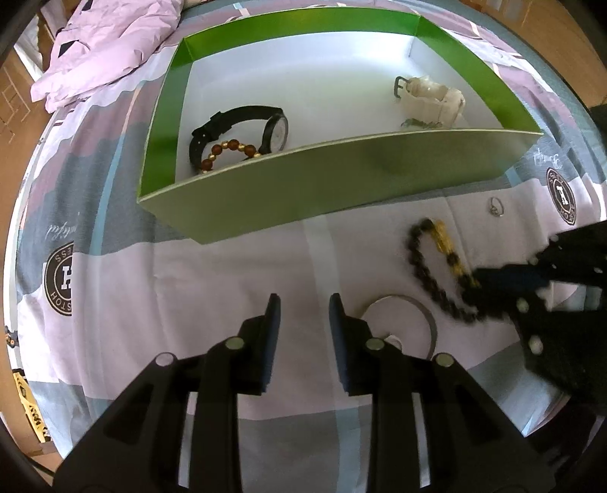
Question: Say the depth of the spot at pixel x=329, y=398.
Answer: 12.1 centimetres

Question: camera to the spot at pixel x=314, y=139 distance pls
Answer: 17.4 centimetres

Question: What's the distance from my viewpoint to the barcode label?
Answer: not found

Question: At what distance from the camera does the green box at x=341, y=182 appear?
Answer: 11.9 centimetres

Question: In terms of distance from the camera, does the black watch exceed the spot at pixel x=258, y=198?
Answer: yes

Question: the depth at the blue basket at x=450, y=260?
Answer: blue basket not visible

